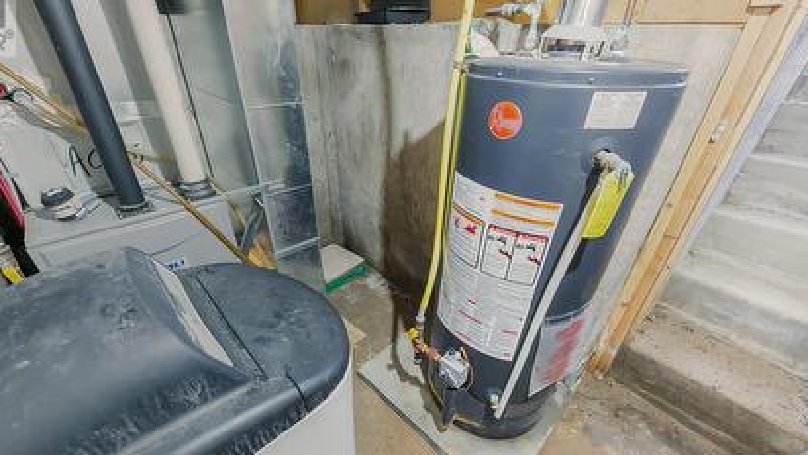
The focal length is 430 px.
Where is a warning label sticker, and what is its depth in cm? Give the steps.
Location: (493, 265)
Edge pixels: (481, 352), (503, 193)
Size in pixels = sqrt((503 - 481)**2 + (352 - 193)**2) = 161 px
Physical size ~ 36.1 cm
Depth = focal length * physical size / size in pixels = 430 * 36.1 / 161 = 96.4 cm
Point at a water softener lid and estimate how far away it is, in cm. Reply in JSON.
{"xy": [134, 391], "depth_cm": 54.2}
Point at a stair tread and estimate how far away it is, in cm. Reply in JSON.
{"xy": [736, 373], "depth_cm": 133.7}
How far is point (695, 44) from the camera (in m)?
0.992
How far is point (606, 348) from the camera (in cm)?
145.8
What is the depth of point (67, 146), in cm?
120.9
